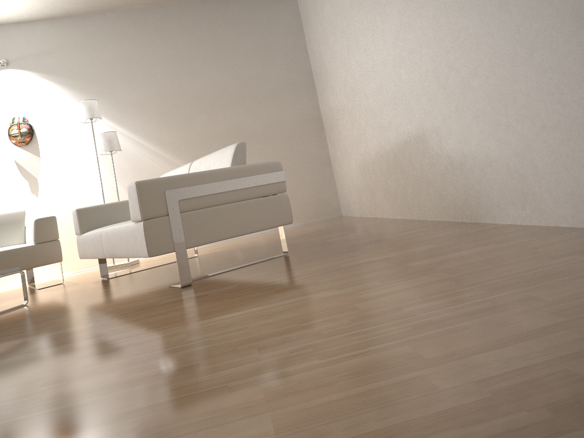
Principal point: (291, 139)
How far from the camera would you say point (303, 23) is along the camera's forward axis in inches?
234

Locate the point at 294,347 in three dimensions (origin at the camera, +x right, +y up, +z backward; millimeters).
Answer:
(6, -494, -1185)

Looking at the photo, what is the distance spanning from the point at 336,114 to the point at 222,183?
2636 millimetres

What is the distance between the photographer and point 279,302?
1.72m

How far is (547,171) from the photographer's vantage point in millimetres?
2116

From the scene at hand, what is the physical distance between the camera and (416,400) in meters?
0.79

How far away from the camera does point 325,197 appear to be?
18.8 ft

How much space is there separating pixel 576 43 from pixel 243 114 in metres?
4.22

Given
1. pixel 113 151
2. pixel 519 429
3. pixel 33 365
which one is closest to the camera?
pixel 519 429

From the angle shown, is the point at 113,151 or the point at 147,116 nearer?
the point at 113,151

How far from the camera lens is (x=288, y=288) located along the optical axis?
195 centimetres

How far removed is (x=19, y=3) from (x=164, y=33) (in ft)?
4.84

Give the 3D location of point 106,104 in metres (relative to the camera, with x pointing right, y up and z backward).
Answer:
(-2.06, 0.38, -5.53)

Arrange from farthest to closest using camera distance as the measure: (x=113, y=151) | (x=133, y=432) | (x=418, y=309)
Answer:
(x=113, y=151)
(x=418, y=309)
(x=133, y=432)

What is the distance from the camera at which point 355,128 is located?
4681 mm

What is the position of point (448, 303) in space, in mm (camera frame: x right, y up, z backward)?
(404, -425, -1288)

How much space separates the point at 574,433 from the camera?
61 centimetres

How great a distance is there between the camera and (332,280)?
1.93 metres

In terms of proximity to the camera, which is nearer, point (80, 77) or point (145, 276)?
point (145, 276)

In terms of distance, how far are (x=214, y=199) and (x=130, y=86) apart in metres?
3.31

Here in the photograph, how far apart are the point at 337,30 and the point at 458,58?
214 centimetres

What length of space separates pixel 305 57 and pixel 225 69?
0.96 m

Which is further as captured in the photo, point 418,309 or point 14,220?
point 14,220
